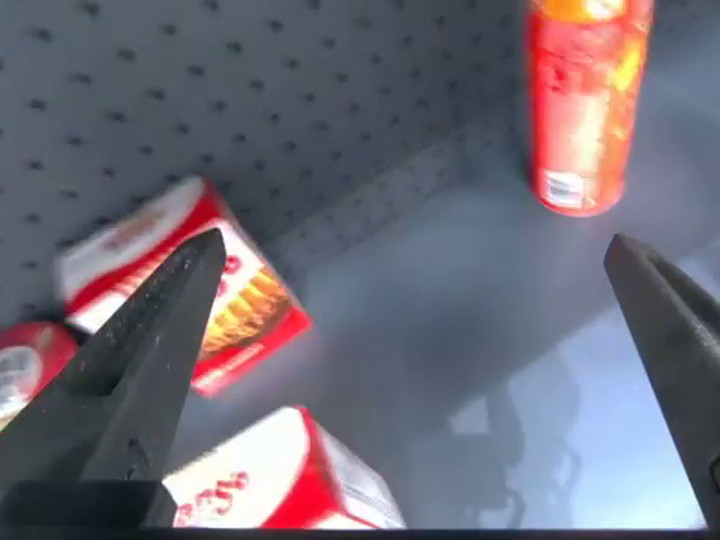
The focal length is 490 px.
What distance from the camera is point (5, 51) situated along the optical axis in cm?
22.1

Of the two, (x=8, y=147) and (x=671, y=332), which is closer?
(x=671, y=332)

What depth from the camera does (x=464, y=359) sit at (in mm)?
330

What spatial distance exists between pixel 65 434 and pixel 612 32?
290 millimetres

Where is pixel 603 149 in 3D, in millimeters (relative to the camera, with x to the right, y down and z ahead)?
(159, -79, 313)

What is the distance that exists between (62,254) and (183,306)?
24.9 cm

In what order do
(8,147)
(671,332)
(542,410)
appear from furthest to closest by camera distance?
(542,410) > (8,147) > (671,332)

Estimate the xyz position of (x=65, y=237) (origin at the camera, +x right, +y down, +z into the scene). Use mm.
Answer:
(-175, -19, 295)

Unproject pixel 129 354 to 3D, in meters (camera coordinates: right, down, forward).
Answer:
(-0.039, 0.015, 0.084)

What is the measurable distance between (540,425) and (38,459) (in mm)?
283

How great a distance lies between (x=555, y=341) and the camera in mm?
320

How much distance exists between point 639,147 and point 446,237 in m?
0.17

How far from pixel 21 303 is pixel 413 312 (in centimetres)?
25.7

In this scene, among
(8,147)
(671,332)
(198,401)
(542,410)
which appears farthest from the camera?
(198,401)

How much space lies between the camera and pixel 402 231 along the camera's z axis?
1.331ft

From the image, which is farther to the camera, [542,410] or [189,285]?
[542,410]

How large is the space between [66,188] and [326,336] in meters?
0.19

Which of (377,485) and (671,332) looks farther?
(377,485)

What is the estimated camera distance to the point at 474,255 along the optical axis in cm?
37.3

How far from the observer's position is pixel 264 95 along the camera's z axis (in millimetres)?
292

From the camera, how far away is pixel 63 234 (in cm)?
29.4

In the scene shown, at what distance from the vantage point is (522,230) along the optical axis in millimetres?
373

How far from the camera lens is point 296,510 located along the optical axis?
17.6 centimetres
